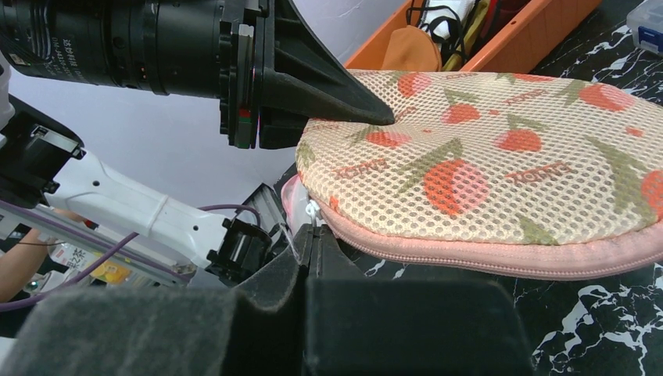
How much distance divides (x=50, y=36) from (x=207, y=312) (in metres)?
0.202

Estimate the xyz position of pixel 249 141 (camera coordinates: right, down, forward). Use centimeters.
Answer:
(-5.0, -3.0, 20.5)

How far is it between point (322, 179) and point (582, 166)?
9.6cm

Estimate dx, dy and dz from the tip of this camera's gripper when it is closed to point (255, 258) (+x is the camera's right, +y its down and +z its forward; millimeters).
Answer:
(-95, 72, 302)

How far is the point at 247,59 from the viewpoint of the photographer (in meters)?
0.166

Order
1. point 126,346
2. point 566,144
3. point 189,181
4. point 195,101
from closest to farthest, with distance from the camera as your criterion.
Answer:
point 126,346
point 566,144
point 195,101
point 189,181

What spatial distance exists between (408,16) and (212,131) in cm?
43.0

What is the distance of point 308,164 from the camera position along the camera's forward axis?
0.152m

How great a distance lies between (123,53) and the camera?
0.569 ft

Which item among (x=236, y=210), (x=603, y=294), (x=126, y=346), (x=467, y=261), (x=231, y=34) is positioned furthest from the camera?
(x=236, y=210)

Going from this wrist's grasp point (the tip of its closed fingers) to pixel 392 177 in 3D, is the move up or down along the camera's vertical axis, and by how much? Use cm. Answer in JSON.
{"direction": "up", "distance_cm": 2.3}

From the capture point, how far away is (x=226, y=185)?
0.748 m

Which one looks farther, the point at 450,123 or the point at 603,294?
the point at 603,294

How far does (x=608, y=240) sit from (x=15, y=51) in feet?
0.867

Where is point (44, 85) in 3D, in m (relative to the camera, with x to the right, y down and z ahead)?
(-0.473, -0.174, 0.552)

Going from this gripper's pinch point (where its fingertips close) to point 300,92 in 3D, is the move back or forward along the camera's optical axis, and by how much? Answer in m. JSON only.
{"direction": "forward", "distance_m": 0.028}

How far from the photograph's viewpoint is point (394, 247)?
0.111m

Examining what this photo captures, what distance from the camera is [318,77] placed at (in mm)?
196

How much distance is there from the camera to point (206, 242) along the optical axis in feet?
1.402

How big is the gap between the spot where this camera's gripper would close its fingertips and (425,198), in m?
0.054

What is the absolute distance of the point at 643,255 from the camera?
4.04 inches

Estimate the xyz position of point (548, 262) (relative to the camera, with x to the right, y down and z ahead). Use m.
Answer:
(0.065, 0.021, 0.101)

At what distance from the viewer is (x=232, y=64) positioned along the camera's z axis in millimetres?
168

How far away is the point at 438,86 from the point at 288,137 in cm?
9.7

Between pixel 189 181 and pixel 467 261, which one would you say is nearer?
pixel 467 261

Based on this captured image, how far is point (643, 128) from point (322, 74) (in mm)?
149

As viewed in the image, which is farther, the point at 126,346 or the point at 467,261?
the point at 467,261
